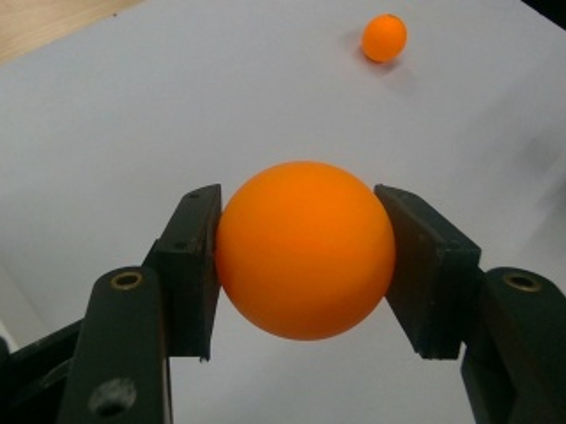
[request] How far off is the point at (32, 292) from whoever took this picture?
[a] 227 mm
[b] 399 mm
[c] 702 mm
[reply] a
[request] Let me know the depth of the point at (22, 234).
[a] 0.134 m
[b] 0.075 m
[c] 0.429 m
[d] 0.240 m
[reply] d
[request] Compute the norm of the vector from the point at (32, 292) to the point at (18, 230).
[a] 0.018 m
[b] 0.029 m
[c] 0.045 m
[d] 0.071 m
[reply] c
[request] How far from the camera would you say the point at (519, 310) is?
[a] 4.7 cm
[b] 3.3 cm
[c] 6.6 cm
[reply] c
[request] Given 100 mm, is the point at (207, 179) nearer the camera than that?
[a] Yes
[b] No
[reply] b
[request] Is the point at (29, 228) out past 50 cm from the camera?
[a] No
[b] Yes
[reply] a
